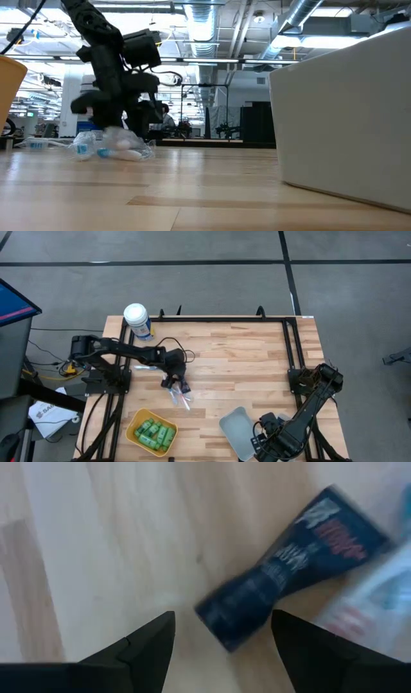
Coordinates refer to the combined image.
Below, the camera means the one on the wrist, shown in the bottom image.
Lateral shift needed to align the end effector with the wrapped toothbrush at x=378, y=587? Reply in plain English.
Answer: In the left-right direction, the wrapped toothbrush at x=378, y=587 is displaced from the claw by 8.0 cm right.
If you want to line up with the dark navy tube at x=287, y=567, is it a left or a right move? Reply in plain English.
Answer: Relative to the gripper, the dark navy tube at x=287, y=567 is on the right.
